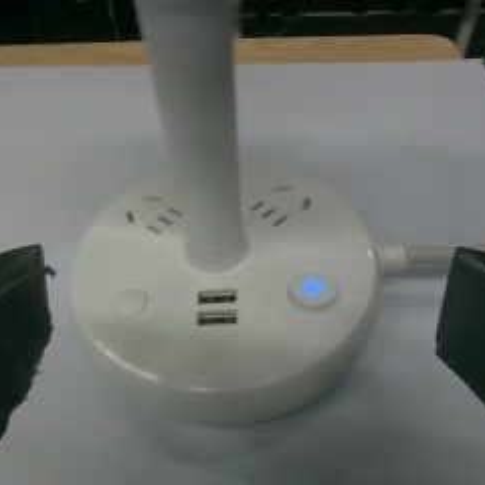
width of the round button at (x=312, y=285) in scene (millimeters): 16
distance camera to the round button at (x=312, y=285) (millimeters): 152
